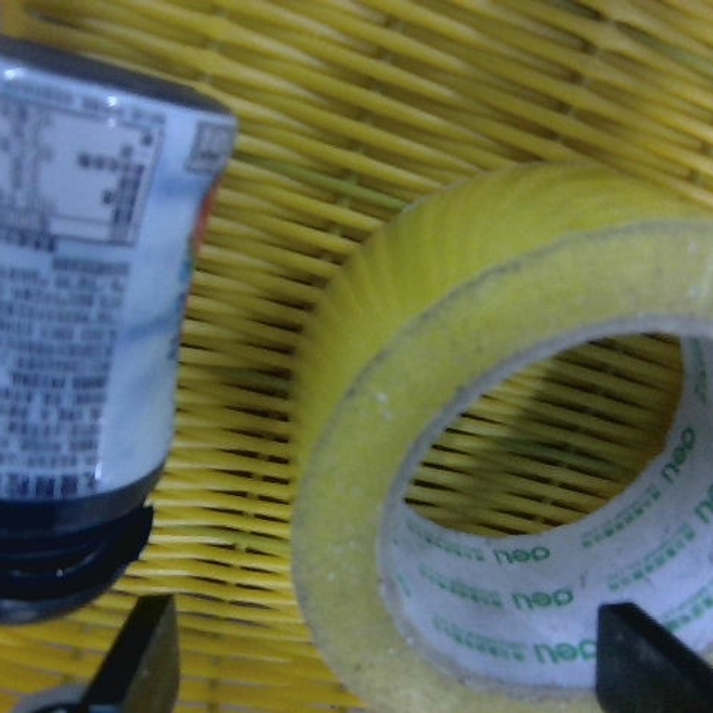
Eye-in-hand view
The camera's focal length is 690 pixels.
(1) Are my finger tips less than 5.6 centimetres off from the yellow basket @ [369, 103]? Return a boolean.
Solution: false
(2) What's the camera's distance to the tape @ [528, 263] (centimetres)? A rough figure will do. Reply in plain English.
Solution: Looking through the camera, the tape @ [528, 263] is about 10 centimetres away.
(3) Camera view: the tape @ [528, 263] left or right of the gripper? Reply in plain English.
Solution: With the gripper as reference, the tape @ [528, 263] sits to the right.
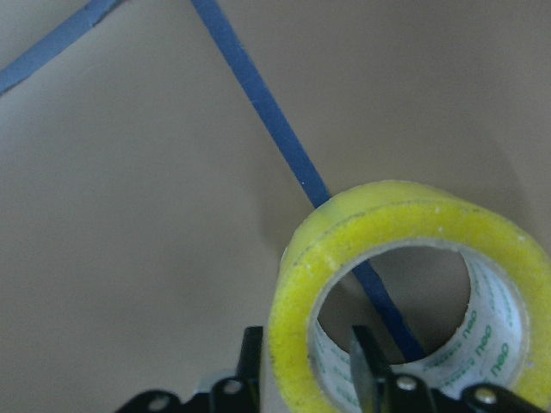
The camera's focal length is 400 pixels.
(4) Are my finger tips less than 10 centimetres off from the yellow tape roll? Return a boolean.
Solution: true
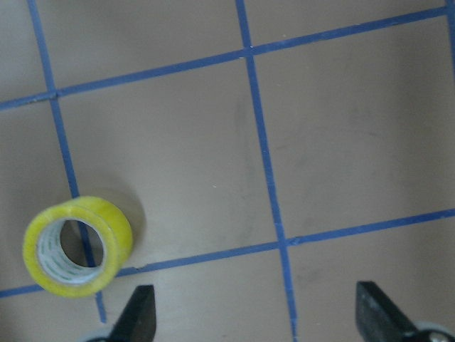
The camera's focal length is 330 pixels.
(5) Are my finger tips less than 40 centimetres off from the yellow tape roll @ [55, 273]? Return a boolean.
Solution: true
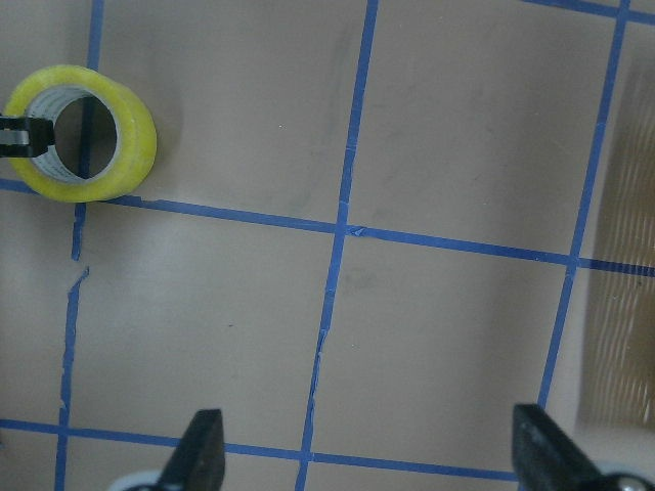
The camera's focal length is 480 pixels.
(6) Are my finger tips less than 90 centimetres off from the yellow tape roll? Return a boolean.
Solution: true
